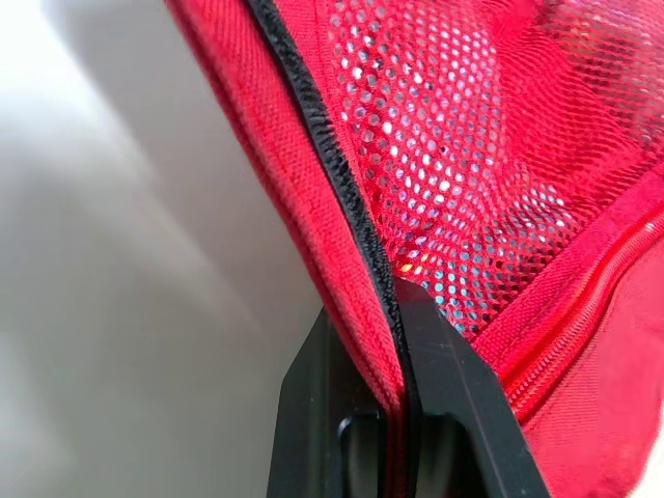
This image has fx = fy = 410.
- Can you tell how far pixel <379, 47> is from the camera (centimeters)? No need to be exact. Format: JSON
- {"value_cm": 9}
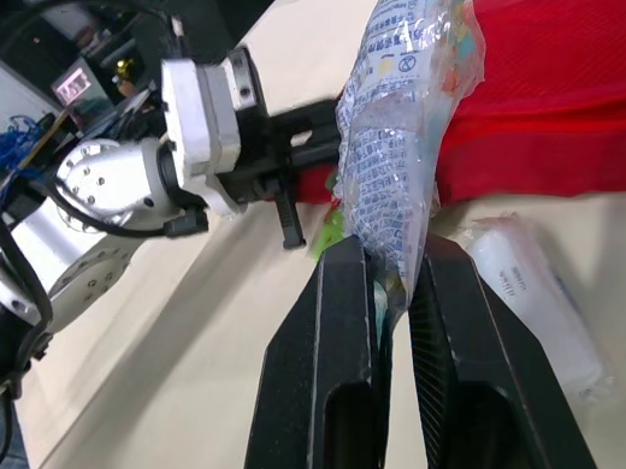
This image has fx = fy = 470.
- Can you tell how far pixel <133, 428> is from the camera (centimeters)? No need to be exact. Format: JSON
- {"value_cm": 32}
